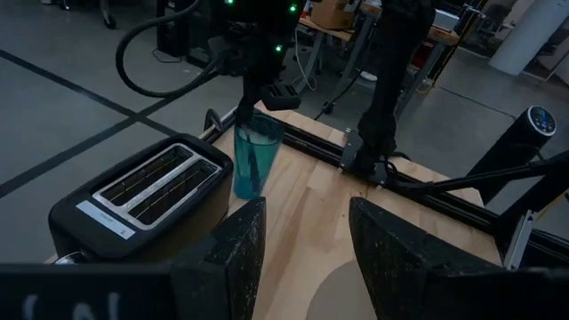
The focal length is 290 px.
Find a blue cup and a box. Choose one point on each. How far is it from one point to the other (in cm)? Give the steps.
Blue cup: at (255, 129), depth ≈ 52.8 cm
Box: at (331, 16), depth ≈ 235.8 cm
Difference across the image ≈ 121.9 cm
Depth difference = 235.8 - 52.8 = 183.0 cm
Distance = √(difference across the image² + depth difference²) = √(121.9² + 183.0²) = 219.9 cm
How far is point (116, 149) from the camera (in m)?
1.793
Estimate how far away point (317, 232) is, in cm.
57.6
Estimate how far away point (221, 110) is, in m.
2.448
